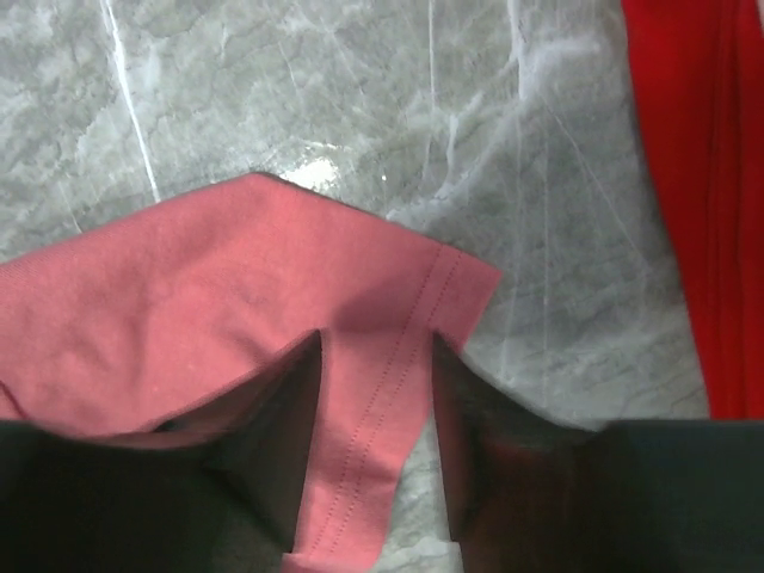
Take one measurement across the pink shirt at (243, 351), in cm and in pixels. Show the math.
Real span ≈ 14.3 cm
Edge pixels: (23, 256), (420, 429)
Span in the image = √((420 - 23)² + (429 - 256)²) = 433 px
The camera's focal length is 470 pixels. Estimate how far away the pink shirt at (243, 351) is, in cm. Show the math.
Distance from the camera = focal length · real span / span in the image = 470 · 14.3 / 433 = 15.5 cm
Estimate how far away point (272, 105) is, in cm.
14.0
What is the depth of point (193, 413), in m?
0.08
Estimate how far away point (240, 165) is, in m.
0.15
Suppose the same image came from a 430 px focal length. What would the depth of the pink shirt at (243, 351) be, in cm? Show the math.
Distance from the camera = focal length · real span / span in the image = 430 · 14.3 / 433 = 14.2 cm
